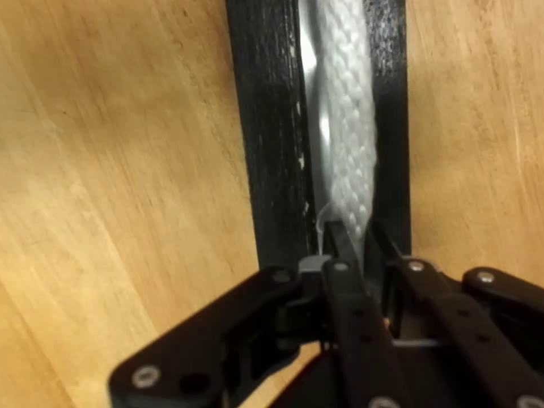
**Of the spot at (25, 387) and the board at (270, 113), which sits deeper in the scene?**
The spot at (25, 387)

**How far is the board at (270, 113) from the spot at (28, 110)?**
14.9 cm

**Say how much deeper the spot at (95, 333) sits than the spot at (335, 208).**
10.1 cm

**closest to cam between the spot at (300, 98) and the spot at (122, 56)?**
The spot at (300, 98)

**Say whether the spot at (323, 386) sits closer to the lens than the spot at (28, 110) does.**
Yep

